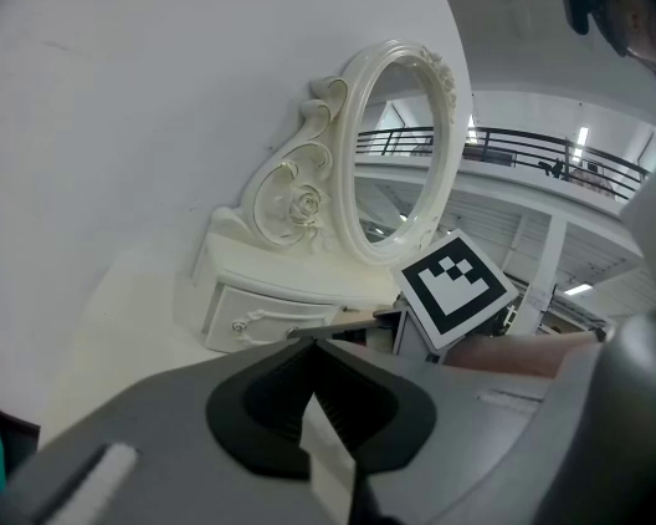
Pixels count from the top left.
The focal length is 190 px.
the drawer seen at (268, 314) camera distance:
20.1 centimeters
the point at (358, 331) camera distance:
14.8 centimeters
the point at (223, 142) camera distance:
22.1 centimeters
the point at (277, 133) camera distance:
26.6 centimeters
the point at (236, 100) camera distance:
20.4 centimeters
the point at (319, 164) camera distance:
29.6 centimeters
